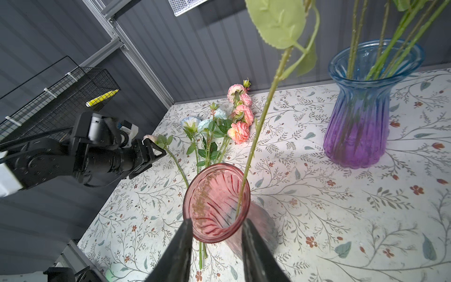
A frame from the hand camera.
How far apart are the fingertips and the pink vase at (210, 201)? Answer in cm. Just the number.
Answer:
16.2
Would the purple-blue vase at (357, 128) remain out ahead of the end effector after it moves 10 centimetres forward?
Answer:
yes
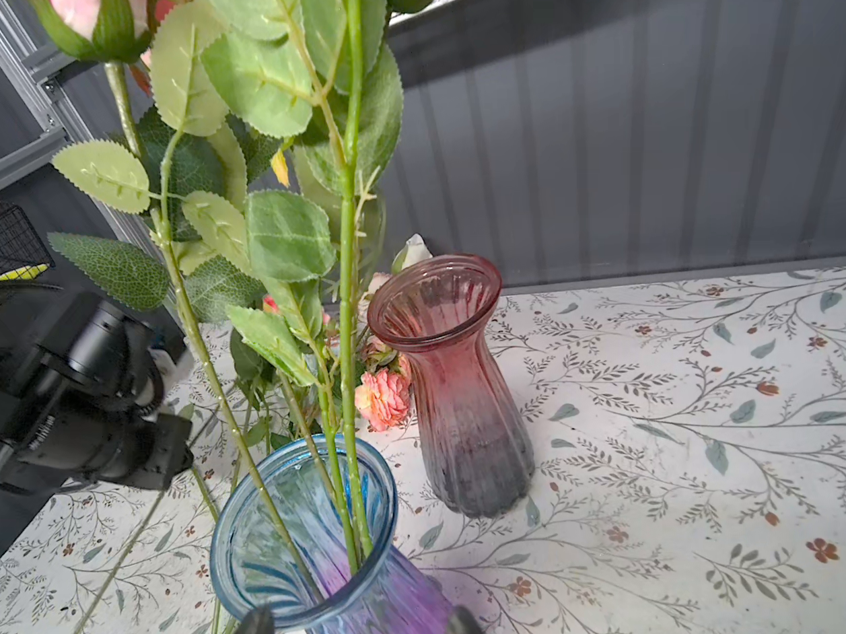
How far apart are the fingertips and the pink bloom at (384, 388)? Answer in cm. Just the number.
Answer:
44.4
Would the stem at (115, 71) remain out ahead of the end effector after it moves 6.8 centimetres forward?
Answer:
yes
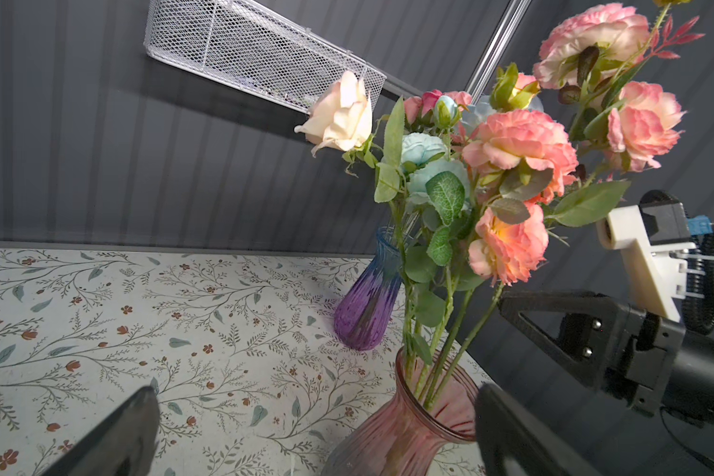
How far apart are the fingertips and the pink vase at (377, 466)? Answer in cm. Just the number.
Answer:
30.7
